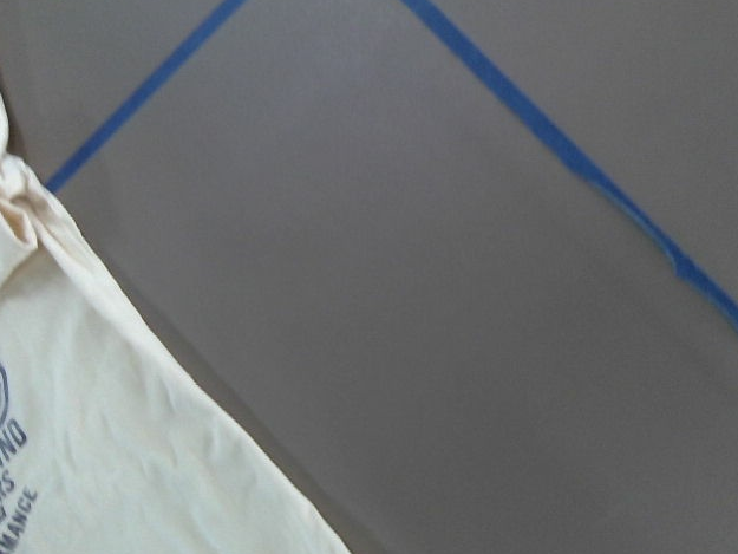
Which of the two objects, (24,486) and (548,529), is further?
(24,486)

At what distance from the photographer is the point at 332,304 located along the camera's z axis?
0.274 meters

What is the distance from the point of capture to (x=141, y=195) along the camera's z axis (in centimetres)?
30.6

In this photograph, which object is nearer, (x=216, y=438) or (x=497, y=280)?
(x=497, y=280)

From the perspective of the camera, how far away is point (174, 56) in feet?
1.005

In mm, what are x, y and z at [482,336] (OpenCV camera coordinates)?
(53, 28, 255)

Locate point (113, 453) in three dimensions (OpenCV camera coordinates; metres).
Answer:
(-0.137, 0.095, 0.294)

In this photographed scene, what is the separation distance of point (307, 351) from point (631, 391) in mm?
150

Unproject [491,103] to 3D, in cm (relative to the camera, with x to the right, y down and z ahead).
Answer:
(5.9, -8.3, 26.0)

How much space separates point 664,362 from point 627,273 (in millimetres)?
41

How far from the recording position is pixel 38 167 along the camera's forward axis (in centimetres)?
32.5

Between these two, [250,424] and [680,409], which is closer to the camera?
[680,409]

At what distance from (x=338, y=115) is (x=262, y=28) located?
6.7cm

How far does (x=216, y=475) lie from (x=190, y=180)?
156mm

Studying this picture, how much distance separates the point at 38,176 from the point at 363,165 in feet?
0.658

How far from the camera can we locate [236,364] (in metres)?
0.285

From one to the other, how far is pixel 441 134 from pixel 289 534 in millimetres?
208

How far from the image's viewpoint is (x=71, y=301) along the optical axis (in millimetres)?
309

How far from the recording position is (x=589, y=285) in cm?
24.4

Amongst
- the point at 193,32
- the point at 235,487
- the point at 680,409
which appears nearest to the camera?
the point at 680,409

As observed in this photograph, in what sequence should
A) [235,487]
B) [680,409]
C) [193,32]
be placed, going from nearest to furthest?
[680,409], [235,487], [193,32]

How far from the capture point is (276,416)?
27.8cm

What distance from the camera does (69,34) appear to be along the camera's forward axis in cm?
32.6
